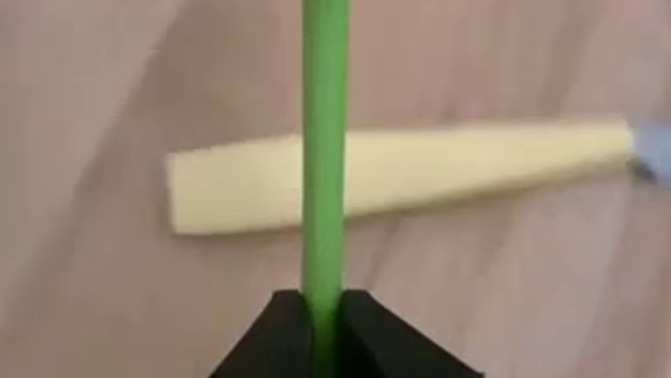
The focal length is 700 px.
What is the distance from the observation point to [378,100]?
0.15 metres

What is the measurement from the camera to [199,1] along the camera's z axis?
14.6 centimetres

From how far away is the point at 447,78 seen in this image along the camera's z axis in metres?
0.16

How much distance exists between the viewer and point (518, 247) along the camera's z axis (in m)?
0.15

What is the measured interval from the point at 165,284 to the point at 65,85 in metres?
0.04

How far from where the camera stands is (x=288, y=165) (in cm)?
14.2

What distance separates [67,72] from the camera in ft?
0.45

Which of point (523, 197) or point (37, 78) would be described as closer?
point (37, 78)

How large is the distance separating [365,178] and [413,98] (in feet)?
0.07

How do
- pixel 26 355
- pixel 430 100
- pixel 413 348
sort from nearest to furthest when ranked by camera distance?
pixel 413 348
pixel 26 355
pixel 430 100

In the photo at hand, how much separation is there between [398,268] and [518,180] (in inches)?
1.29

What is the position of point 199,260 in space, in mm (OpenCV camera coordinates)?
(-27, 14, 135)

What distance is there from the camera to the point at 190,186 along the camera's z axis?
0.452 feet

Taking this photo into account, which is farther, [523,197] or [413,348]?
[523,197]

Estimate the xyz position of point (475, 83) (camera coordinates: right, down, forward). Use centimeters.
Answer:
(3.0, -2.3, 15.7)

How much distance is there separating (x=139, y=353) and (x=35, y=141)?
0.05 meters

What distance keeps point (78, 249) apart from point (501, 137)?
0.09 m

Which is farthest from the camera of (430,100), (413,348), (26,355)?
(430,100)

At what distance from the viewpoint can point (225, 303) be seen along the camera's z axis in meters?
0.14

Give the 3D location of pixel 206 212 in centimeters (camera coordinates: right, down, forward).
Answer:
(-2.6, 0.5, 13.8)

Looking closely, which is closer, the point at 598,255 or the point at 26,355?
the point at 26,355

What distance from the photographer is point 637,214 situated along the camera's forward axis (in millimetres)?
161
